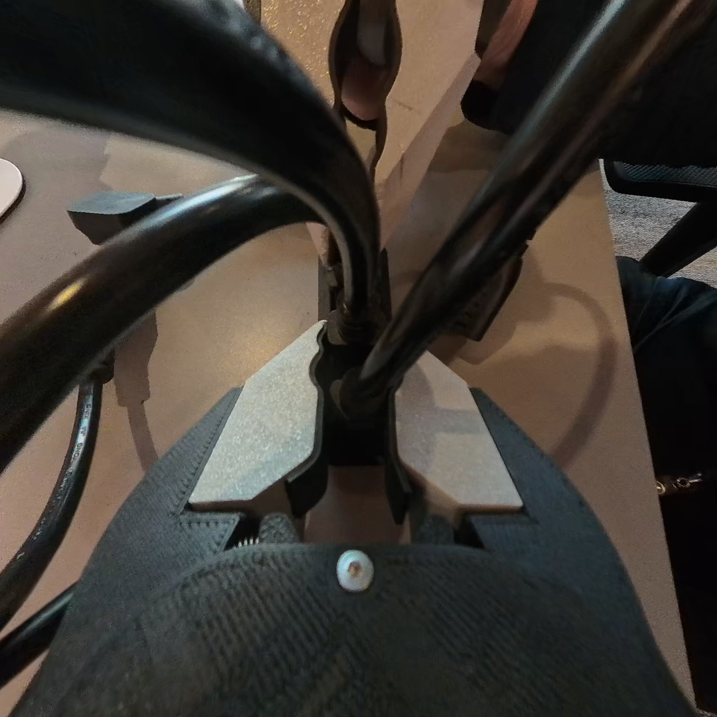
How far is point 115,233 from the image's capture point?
15.6 centimetres

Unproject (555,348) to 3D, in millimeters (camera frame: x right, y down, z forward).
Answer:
(114, -6, 179)

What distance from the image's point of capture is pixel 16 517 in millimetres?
150

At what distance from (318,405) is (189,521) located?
40 millimetres

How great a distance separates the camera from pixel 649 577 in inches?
5.66

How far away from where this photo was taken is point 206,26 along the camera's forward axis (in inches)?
1.08

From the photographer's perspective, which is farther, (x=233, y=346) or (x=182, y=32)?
(x=233, y=346)

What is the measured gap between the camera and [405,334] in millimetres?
53

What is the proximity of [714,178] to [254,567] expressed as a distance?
464 millimetres

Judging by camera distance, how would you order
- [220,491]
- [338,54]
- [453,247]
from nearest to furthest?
[453,247] < [220,491] < [338,54]

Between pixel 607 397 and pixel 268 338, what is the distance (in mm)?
193

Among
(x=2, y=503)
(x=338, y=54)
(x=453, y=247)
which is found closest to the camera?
(x=453, y=247)

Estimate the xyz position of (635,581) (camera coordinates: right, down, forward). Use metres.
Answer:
(0.127, 0.102, 0.143)

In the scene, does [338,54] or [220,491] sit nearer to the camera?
[220,491]

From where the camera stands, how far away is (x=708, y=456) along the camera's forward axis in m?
0.232

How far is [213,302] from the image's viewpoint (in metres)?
0.187

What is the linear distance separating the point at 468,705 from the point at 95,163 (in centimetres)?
32.9

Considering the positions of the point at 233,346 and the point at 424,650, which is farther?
the point at 233,346

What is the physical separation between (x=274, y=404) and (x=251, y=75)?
72 millimetres

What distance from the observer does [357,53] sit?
128 millimetres

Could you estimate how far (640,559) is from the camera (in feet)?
0.479

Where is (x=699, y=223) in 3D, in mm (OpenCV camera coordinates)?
(410, -164, 371)

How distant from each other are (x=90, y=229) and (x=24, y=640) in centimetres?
16.7
